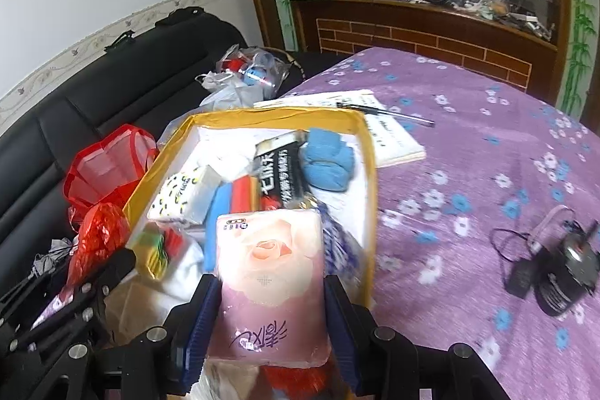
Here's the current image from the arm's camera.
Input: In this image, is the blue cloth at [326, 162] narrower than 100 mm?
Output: Yes
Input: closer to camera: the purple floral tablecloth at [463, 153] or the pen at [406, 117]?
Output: The purple floral tablecloth
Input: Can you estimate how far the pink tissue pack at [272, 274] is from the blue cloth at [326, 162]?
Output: 162 mm
